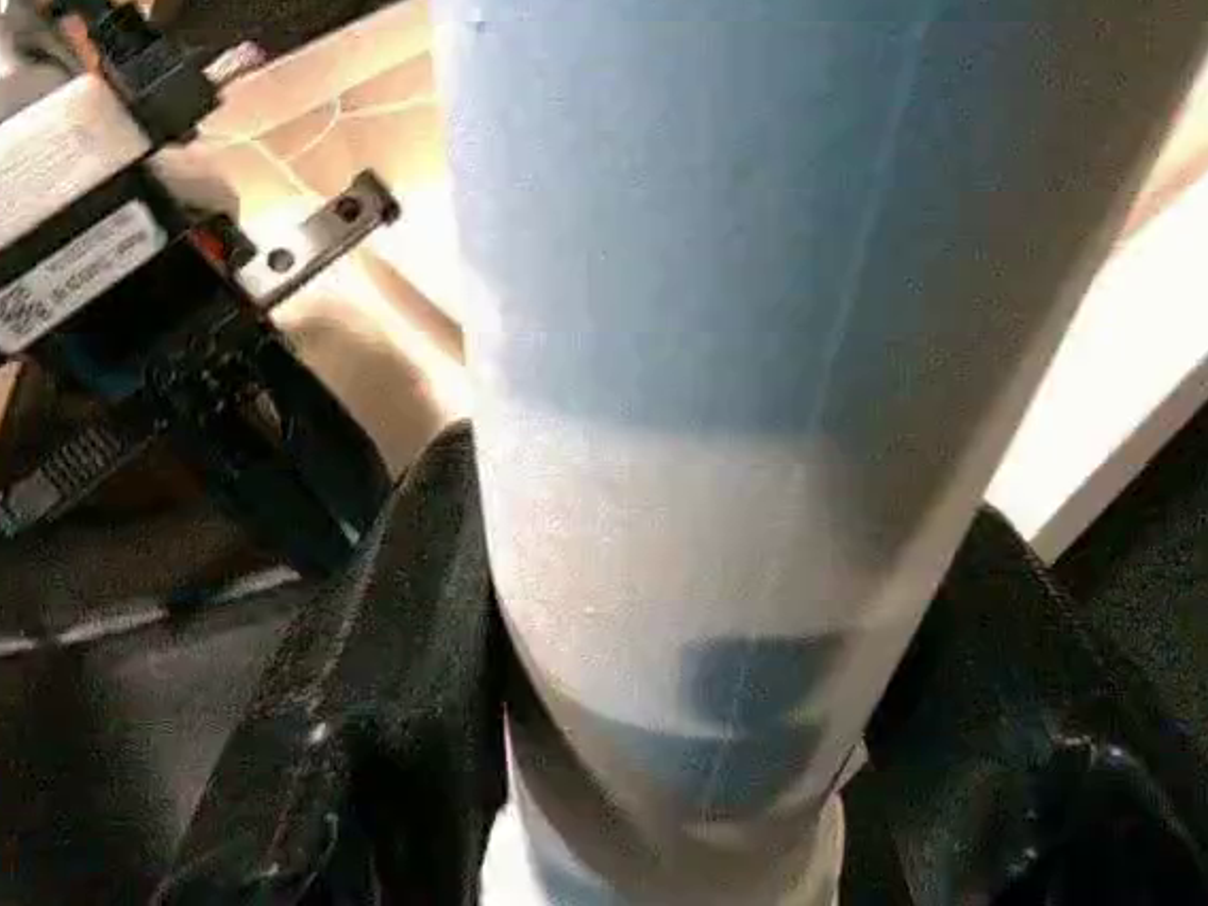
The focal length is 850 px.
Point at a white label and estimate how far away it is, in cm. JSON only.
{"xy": [47, 281], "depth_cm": 16.5}
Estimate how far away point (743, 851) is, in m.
0.09
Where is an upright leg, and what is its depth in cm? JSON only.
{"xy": [785, 311], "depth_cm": 4.5}
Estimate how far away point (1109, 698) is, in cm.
6.4
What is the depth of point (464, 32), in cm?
4.4
